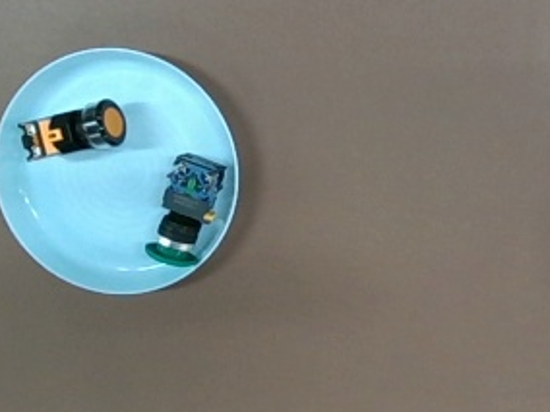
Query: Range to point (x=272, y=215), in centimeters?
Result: 57.8
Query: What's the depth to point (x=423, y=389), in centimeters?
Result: 58.4
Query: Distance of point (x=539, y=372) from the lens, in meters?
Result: 0.564
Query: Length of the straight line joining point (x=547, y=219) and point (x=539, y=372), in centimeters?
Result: 12.0
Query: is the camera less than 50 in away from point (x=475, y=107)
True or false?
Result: True
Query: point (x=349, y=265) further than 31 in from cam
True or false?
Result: False
